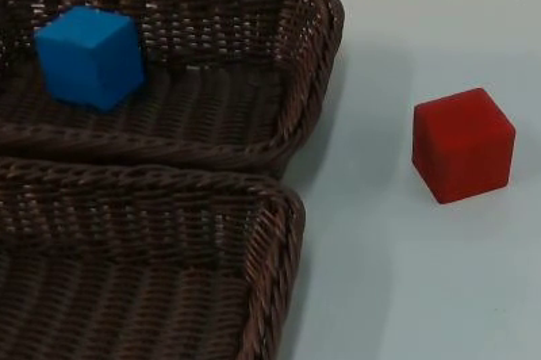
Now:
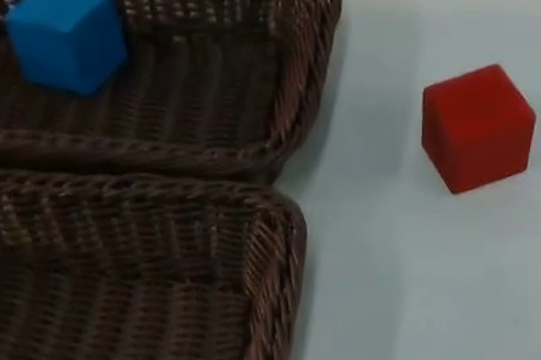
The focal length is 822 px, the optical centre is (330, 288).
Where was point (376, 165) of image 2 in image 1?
[370, 178]
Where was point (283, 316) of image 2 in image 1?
[281, 285]
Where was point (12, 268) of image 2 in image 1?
[28, 254]
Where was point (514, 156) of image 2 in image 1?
[496, 168]
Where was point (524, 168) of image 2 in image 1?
[505, 182]
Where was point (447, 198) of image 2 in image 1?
[434, 207]
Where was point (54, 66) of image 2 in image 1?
[78, 82]
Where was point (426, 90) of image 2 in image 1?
[417, 108]
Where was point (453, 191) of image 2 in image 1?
[440, 201]
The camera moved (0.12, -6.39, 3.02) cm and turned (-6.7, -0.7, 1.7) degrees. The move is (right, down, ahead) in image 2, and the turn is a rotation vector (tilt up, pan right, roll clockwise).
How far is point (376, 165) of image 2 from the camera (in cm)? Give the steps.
Match in image 1: (370, 178)
Lens distortion: small
Without the rotation = (370, 178) rotated by (6.7, 0.7, -1.7) degrees = (376, 77)
Shift in y = 77 - 165 = -88 px
Pixels from centre = 77 - 288 = -211 px
Depth = (focal length * move down - pixels from centre * move ahead) / shift = (822 * (-6.39) - (-211) * 3.02) / (-88) = (-5252.58 - (-637.22)) / (-88) = -4615.36 / (-88) = 52.4 cm
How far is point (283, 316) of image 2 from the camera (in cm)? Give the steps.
Match in image 1: (281, 285)
Lens distortion: small
Without the rotation = (281, 285) rotated by (6.7, 0.7, -1.7) degrees = (289, 190)
Shift in y = 190 - 316 = -126 px
Pixels from centre = 190 - 288 = -98 px
Depth = (focal length * move down - pixels from centre * move ahead) / shift = (822 * (-6.39) - (-98) * 3.02) / (-126) = (-5252.58 - (-295.96)) / (-126) = -4956.62 / (-126) = 39.3 cm
